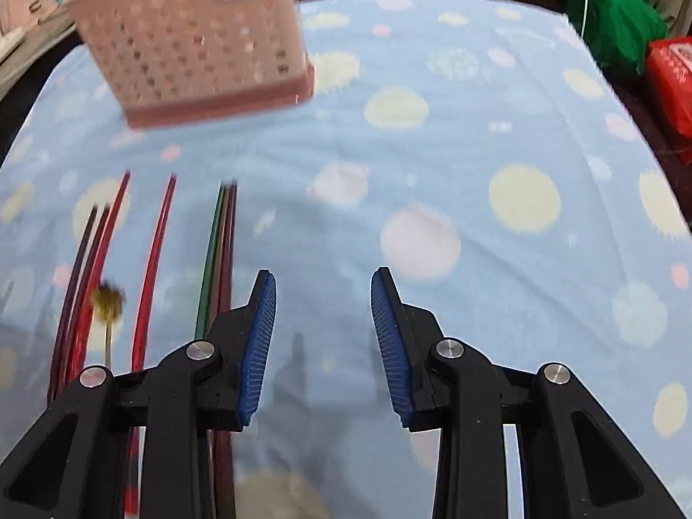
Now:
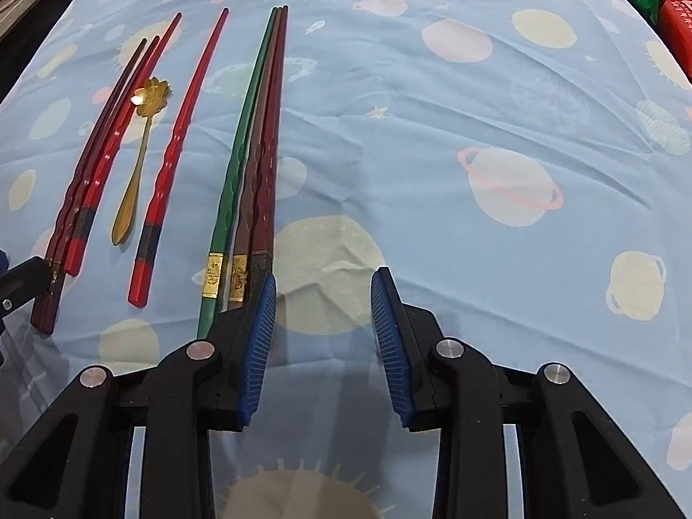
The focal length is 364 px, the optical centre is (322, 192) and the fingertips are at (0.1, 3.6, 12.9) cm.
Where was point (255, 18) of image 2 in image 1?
[205, 194]
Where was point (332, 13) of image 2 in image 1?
[284, 200]
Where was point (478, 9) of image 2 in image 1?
[451, 177]
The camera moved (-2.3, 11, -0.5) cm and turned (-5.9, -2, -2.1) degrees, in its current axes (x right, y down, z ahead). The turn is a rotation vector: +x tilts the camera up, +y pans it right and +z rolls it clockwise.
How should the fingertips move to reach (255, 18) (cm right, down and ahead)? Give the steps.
Match in image 1: (205, 194)
Lens distortion: too large to triangulate
Depth by eye ~ 25.7 cm
Right of the camera ~ -5.2 cm
Down from the camera ~ -13.5 cm
From the fingertips = (right, down, depth) - fingertips = (-5.2, -13.5, 25.7) - (0.1, 3.6, 12.9) = (-5.3, -17.1, 12.8) cm
Is that point where the fingertips would close? no
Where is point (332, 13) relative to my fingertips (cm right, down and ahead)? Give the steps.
Match in image 1: (284, 200)
Lens distortion: too large to triangulate
Depth by eye ~ 24.5 cm
Right of the camera ~ 0.7 cm
Down from the camera ~ -13.2 cm
From the fingertips = (right, down, depth) - fingertips = (0.7, -13.2, 24.5) - (0.1, 3.6, 12.9) = (0.6, -16.8, 11.6) cm
Is that point where the fingertips would close? no
